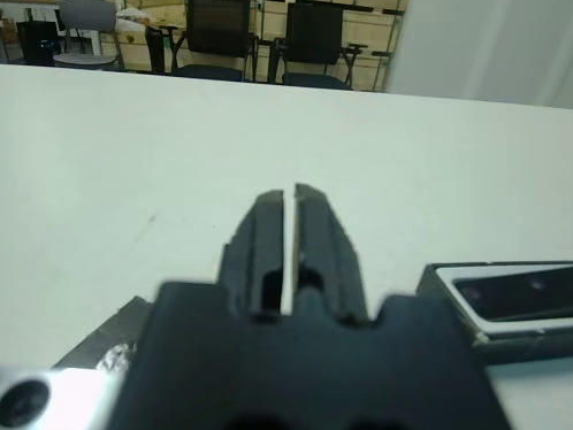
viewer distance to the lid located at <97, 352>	11.6 centimeters.
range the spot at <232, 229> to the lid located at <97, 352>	12.5 centimeters.
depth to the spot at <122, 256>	19.8 centimeters.
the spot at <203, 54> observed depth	241.6 centimeters.
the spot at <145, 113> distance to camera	42.4 centimeters.
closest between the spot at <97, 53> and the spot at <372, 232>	The spot at <372, 232>.
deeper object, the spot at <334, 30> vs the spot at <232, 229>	The spot at <334, 30>.
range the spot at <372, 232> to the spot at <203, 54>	253.9 centimeters.
